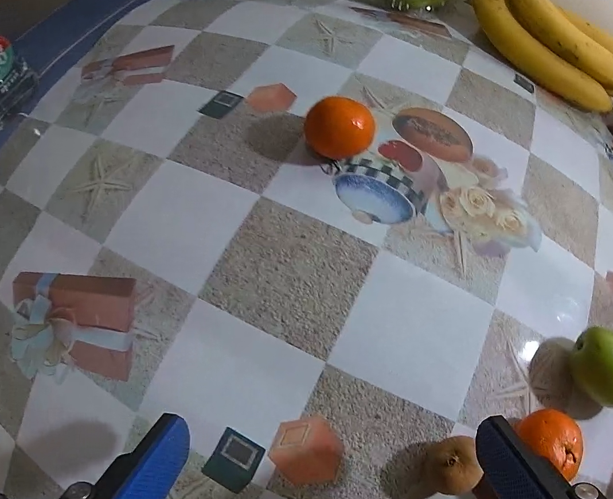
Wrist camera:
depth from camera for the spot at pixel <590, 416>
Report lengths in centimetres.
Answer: 13.1 centimetres
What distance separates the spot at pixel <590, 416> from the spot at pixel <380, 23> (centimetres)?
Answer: 32.5 centimetres
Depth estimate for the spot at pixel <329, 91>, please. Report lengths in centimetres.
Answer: 21.4 centimetres
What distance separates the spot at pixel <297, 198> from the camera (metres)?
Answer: 0.179 metres
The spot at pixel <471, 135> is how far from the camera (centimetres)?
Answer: 20.3 centimetres
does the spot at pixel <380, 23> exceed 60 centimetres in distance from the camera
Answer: no
